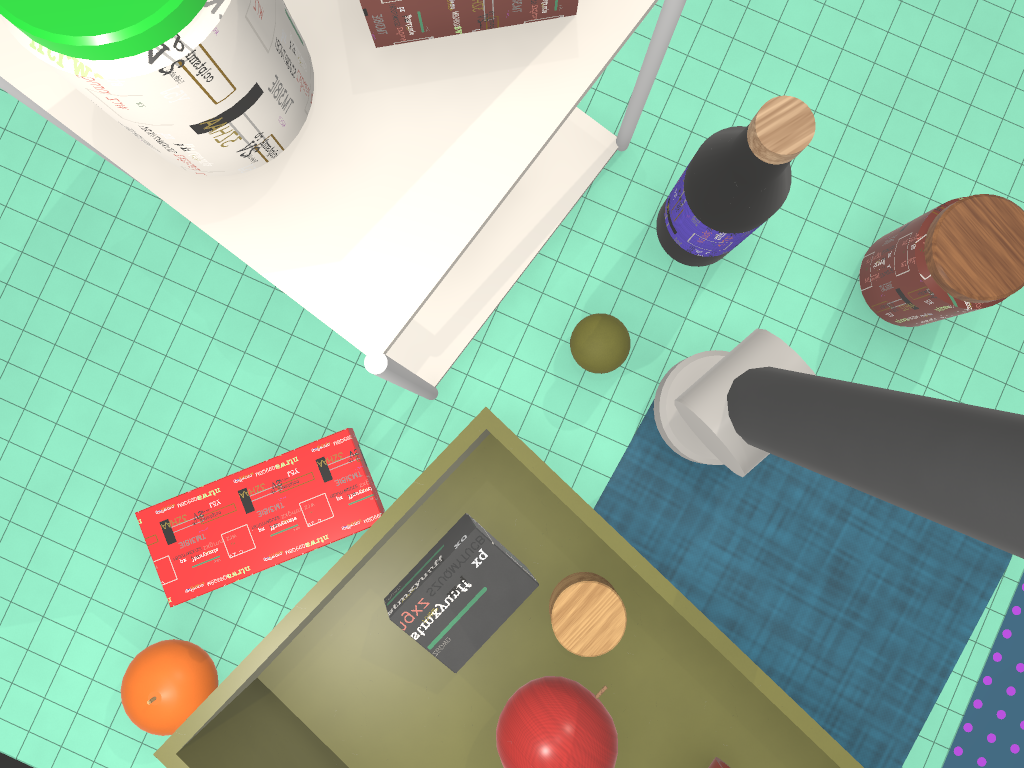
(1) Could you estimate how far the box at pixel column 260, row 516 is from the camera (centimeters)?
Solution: 67.8cm from the camera.
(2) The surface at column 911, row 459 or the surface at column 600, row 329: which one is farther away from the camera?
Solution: the surface at column 600, row 329
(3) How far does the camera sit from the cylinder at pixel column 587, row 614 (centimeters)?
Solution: It's roughly 64.6cm from the lens.
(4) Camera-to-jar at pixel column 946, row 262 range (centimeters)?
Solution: 58.6cm or so.
